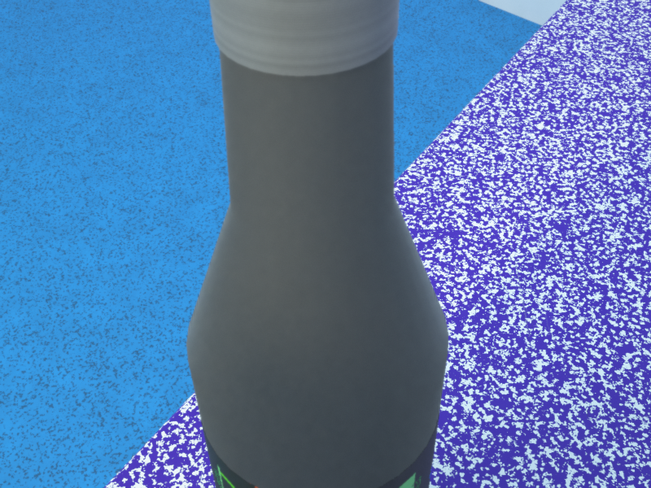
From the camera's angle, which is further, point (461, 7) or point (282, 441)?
point (461, 7)

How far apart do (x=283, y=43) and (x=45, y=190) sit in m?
1.945

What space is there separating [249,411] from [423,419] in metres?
0.039

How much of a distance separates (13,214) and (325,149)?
6.219ft

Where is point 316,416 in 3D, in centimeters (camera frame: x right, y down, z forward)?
(-0.2, 3.4, 15.5)

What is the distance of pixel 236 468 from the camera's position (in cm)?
17.7

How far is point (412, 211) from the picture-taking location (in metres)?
0.419

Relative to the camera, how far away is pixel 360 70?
0.120 metres

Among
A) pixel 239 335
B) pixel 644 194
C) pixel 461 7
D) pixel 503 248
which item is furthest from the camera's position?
pixel 461 7

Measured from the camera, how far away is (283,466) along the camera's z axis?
0.165 meters

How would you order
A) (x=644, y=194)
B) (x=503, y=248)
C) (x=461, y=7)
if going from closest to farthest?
(x=503, y=248) < (x=644, y=194) < (x=461, y=7)

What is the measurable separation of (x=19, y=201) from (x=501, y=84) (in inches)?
64.51

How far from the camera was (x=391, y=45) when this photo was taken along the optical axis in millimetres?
122

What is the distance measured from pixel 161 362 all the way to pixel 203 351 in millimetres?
1417

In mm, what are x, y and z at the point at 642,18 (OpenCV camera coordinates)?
(232, -165, 570)

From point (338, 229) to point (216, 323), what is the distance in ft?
0.121

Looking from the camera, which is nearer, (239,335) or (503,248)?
(239,335)

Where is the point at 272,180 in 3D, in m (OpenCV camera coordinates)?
(-0.009, -0.011, 0.132)

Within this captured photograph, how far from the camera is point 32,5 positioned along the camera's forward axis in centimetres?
266.1

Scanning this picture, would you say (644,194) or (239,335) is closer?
(239,335)

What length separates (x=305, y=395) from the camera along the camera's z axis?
6.03 inches

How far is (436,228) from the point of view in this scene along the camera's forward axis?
0.408 metres

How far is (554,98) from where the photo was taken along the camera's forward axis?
1.628 feet
